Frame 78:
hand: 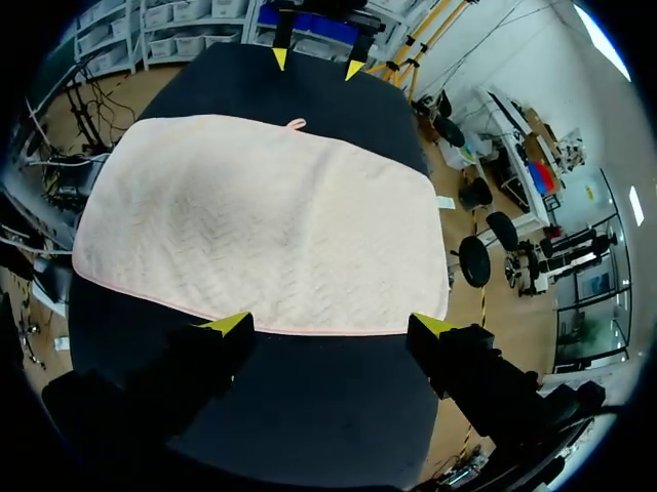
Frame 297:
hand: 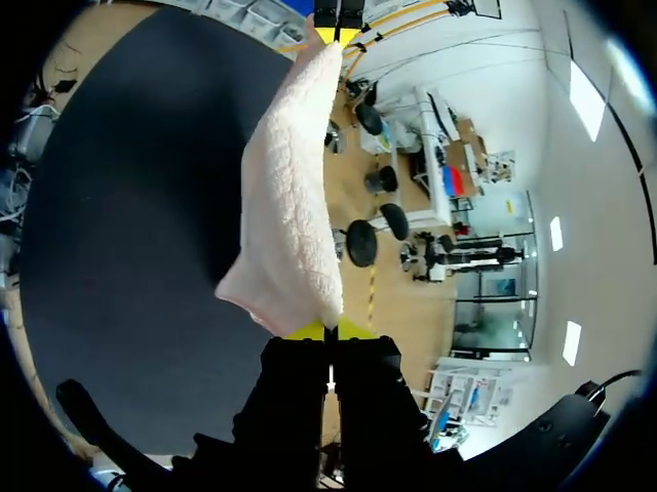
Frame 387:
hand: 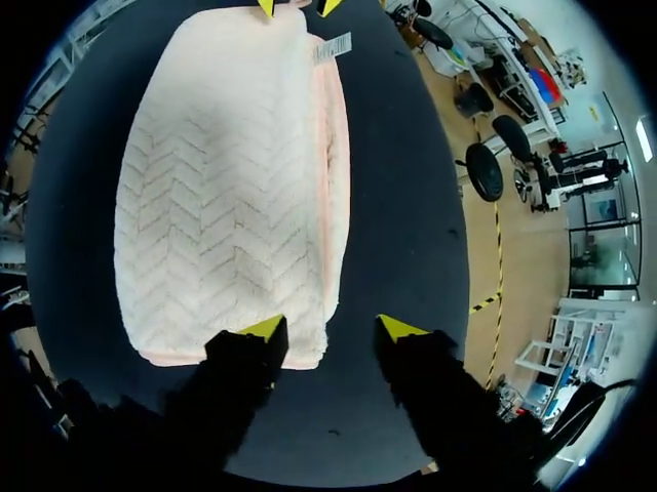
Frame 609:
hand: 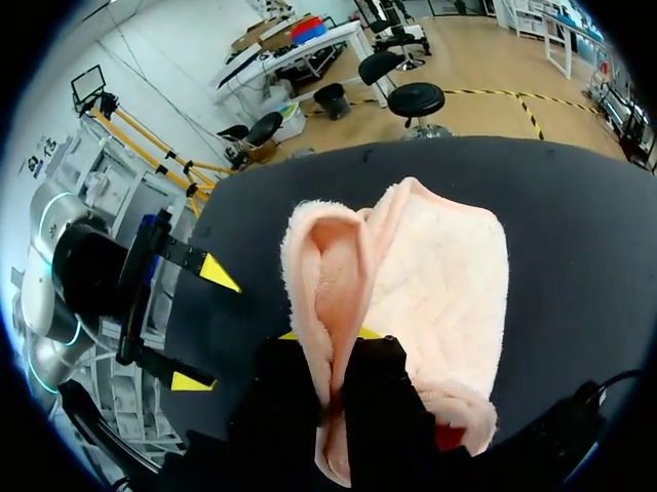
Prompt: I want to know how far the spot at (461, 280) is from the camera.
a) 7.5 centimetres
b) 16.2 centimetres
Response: b

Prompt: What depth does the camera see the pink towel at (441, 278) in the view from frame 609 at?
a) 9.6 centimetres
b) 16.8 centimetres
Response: b

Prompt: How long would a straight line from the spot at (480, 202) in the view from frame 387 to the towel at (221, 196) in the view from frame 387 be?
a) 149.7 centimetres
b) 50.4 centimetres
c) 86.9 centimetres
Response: a

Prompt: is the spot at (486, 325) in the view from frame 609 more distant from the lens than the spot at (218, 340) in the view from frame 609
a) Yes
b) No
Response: b

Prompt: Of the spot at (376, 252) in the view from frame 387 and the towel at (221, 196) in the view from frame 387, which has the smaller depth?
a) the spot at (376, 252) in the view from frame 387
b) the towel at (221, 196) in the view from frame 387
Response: b

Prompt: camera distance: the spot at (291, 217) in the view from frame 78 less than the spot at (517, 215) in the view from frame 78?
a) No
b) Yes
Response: b

